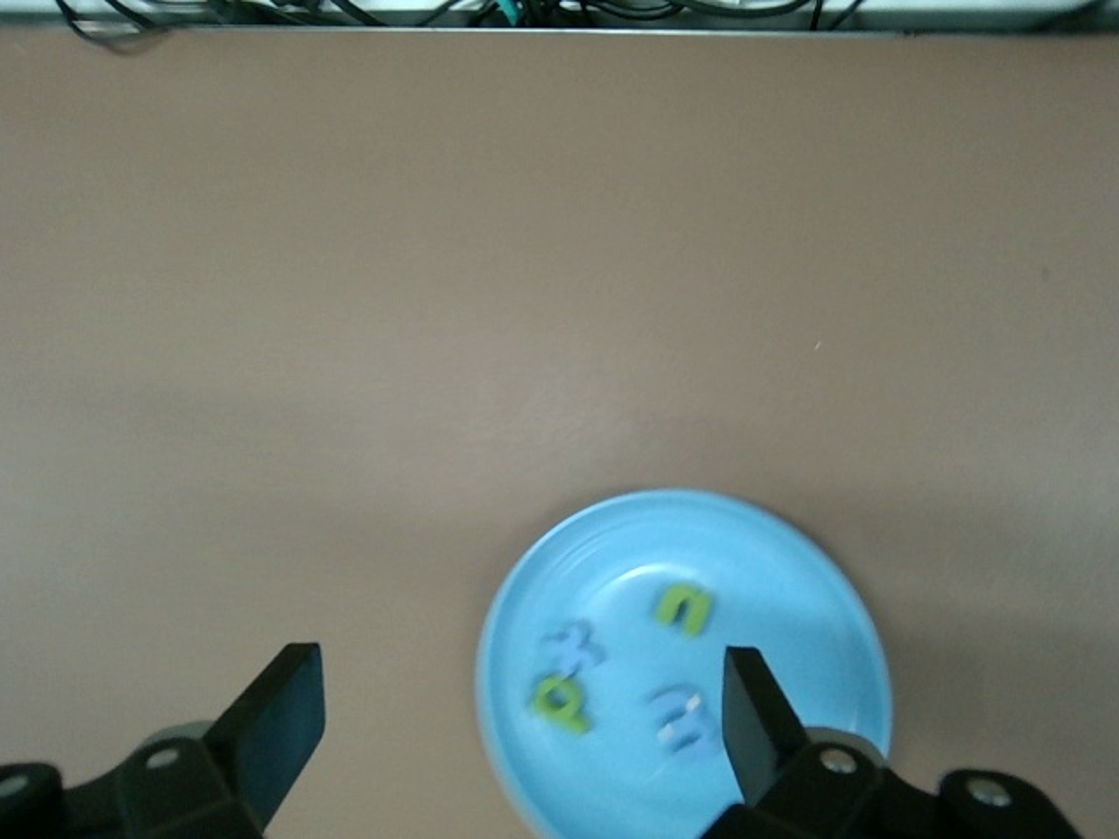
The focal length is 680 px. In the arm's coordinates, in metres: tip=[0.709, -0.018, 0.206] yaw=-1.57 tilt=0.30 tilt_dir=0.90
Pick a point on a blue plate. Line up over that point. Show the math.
Blue plate: at (612, 624)
Where the gripper would land: (638, 580)
Error right in the image: about -0.015 m
Error up in the image: about -0.024 m
Image right, in the arm's axes = (cos(yaw), sin(yaw)) = (cos(-1.57), sin(-1.57)) = (0.001, -1.000)
Image up, in the arm's axes = (-sin(yaw), cos(yaw)) = (1.000, 0.001)
Move = error right * image right + error up * image up = -0.015 * (0.001, -1.000) + (-0.024) * (1.000, 0.001) = (-0.024, 0.015) m
New position = tip + move = (0.709, -0.018) + (-0.024, 0.015) = (0.685, -0.003) m
Distance to move = sqrt((-0.024)^2 + 0.015^2) = 0.028 m
Lined up before the move (within 0.02 m)? 0.028 >= 0.02, so no
